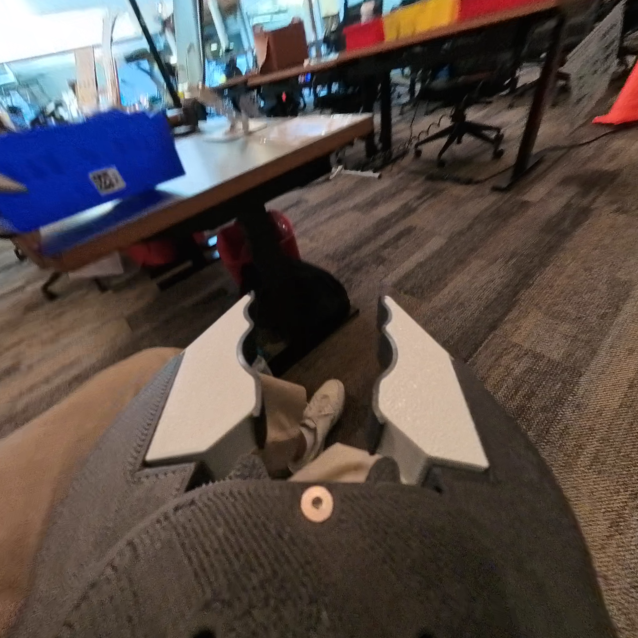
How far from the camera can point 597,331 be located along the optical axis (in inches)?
33.80

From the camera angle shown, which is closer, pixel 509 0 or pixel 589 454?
pixel 589 454

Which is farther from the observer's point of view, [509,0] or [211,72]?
[211,72]

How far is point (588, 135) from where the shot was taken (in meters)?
1.93

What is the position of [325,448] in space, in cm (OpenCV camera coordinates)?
(2.0, 37.5, 77.4)

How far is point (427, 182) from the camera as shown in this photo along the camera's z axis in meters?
1.91

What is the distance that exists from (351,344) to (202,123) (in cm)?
133.4

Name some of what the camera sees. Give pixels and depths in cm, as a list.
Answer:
- dark bag [297,293]: 86.2 cm
- bin [79,172]: 39.4 cm
- tan trouser leg [281,414]: 44.8 cm
- white shoe [324,410]: 77.4 cm

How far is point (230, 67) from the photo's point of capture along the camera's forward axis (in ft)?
10.50

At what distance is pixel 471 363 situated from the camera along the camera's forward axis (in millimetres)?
872

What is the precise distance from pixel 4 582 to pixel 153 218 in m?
0.46

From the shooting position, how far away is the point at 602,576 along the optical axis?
0.51m

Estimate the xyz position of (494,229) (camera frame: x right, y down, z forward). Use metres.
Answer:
(0.888, -0.452, 1.357)

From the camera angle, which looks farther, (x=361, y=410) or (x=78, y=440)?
(x=361, y=410)

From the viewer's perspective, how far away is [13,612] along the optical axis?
18.6 cm

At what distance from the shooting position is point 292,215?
197.2cm

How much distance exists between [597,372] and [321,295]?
84.6 cm
